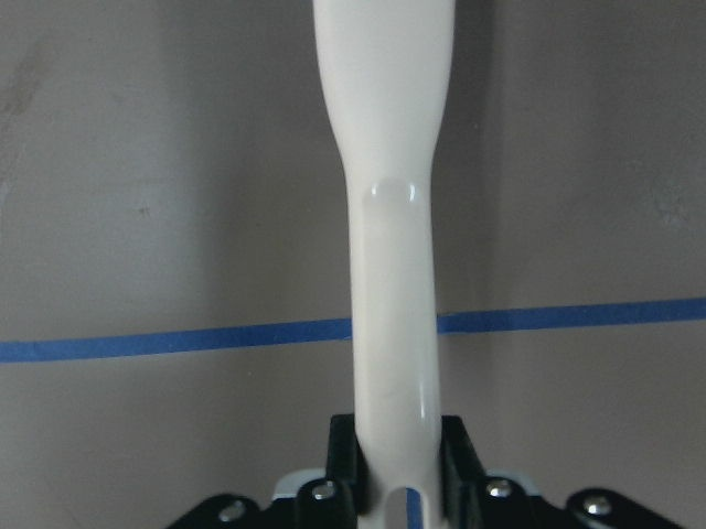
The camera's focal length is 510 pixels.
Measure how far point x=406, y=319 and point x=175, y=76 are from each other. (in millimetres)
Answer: 134
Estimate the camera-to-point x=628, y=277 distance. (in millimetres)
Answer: 214
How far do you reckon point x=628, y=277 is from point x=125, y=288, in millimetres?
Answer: 215
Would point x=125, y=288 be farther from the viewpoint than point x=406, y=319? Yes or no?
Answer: Yes.
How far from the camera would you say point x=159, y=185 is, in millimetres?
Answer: 210
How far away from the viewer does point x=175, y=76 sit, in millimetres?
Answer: 198
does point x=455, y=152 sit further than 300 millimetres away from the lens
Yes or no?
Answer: No.
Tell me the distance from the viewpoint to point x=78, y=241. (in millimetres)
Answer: 218
